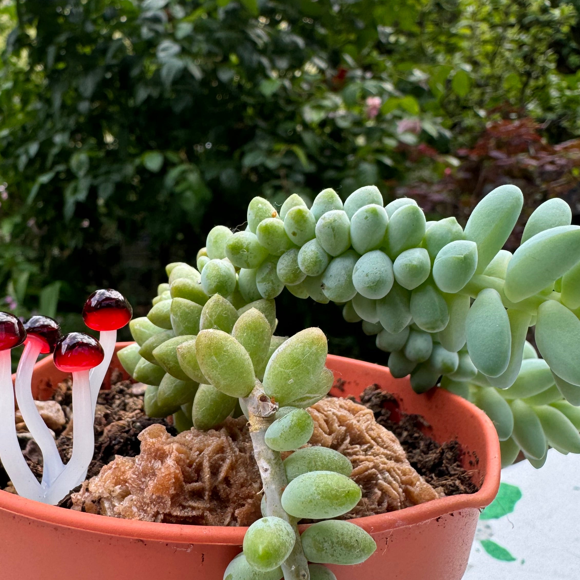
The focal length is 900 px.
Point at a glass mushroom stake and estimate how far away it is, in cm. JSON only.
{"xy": [66, 361], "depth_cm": 20.0}
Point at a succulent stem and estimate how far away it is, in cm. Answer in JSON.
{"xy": [274, 498], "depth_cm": 16.2}
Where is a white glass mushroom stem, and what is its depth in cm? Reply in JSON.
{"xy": [8, 426], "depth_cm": 20.8}
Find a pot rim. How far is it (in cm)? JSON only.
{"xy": [166, 528], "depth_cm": 16.7}
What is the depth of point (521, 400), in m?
0.24
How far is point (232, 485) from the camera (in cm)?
19.7
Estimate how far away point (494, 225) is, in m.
0.19
